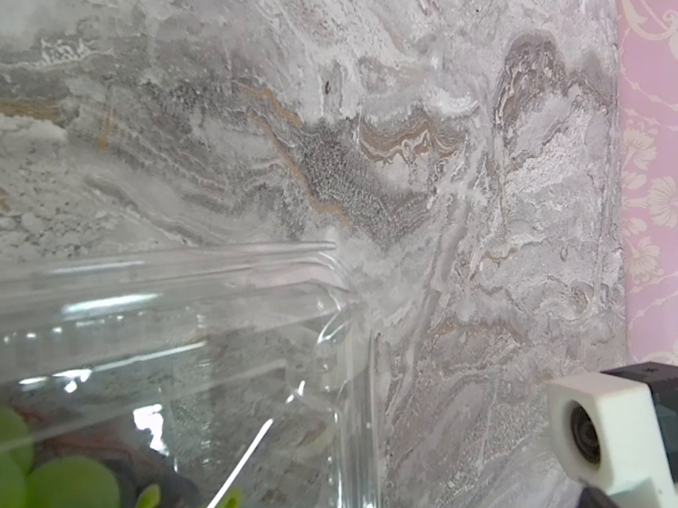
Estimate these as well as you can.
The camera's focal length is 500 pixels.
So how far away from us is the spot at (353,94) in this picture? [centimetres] 21.7 cm
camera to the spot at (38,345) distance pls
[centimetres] 14.3 cm
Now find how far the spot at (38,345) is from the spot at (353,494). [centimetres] 14.6 cm
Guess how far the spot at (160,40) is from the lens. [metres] 0.159 m
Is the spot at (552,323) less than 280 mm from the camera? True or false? false
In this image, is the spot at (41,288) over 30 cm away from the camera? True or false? false
